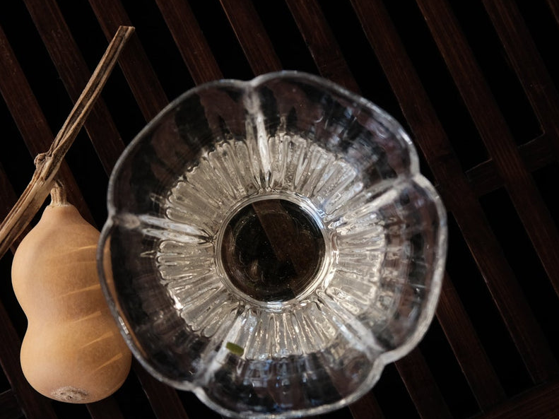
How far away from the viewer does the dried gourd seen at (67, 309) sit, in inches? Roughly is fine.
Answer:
11 in
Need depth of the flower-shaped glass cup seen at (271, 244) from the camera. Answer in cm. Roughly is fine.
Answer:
29 cm
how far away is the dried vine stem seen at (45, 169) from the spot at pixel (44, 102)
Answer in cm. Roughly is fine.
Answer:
3 cm
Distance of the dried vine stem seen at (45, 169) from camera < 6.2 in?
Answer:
no
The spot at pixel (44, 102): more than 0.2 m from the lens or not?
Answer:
yes
